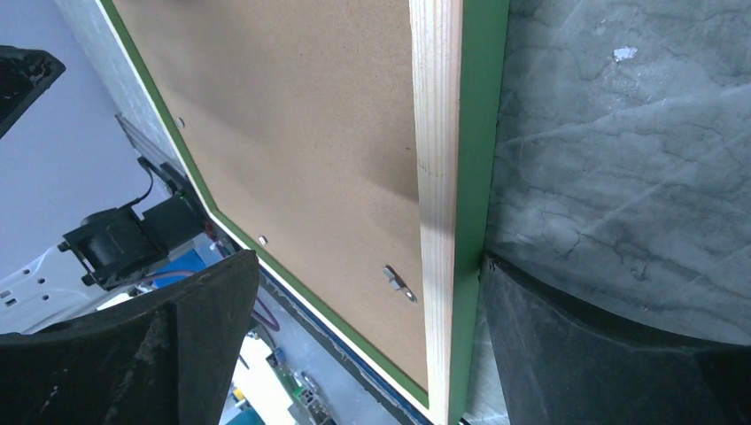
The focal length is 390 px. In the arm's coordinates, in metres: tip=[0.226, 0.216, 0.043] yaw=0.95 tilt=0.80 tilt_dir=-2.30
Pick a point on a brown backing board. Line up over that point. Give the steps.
Brown backing board: at (282, 73)
Where the gripper would land: (413, 224)
Error right in the image ≈ -0.079 m
Error up in the image ≈ 0.040 m
Image right, in the arm's axes = (cos(yaw), sin(yaw)) = (cos(0.95), sin(0.95)) = (0.582, 0.813)
Image up, in the arm's axes = (-sin(yaw), cos(yaw)) = (-0.813, 0.582)
Move = error right × image right + error up × image up = -0.079 × (0.582, 0.813) + 0.040 × (-0.813, 0.582) = (-0.078, -0.041) m
Target = tip + move = (0.226, 0.216) + (-0.078, -0.041) = (0.148, 0.175) m
Distance to move = √((-0.078)² + (-0.041)²) = 0.088 m
Lined up before the move (within 0.02 m)? 0.088 ≥ 0.02, so no
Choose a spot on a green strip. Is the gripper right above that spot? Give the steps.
Green strip: at (395, 372)
Where the gripper would land: (413, 224)
Error right in the image ≈ 0.000 m
Error up in the image ≈ -0.144 m
Image right, in the arm's axes = (cos(yaw), sin(yaw)) = (cos(0.95), sin(0.95)) = (0.582, 0.813)
Image up, in the arm's axes = (-sin(yaw), cos(yaw)) = (-0.813, 0.582)
Move = error right × image right + error up × image up = 0.000 × (0.582, 0.813) + (-0.144) × (-0.813, 0.582) = (0.117, -0.084) m
Target = tip + move = (0.226, 0.216) + (0.117, -0.084) = (0.343, 0.132) m
Distance to move = √(0.117² + (-0.084)²) = 0.144 m
Lined up (within 0.02 m)? 0.144 ≥ 0.02, so no
